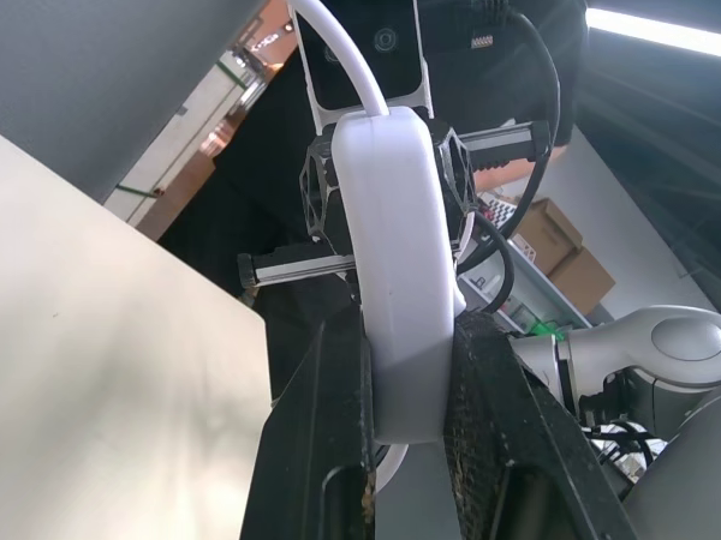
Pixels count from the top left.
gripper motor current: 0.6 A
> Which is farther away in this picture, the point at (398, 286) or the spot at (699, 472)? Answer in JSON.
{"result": "spot at (699, 472)"}
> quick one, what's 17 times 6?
17 times 6 is 102.
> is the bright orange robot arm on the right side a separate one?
That arm is white, not orange.
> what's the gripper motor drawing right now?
The gripper motor is drawing 0.6 A.
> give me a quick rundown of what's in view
A gripper with dark jaws is holding a smooth, rounded block with a cable attached, next to a pale flat surface. Behind it are mechanical parts with black cables, part of a robot arm on the right, and some cardboard boxes. A bright strip light is on overhead.
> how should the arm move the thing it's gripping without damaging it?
Keep a firm but gentle grip on the casing and move slowly so the attached cable doesn't get pulled.
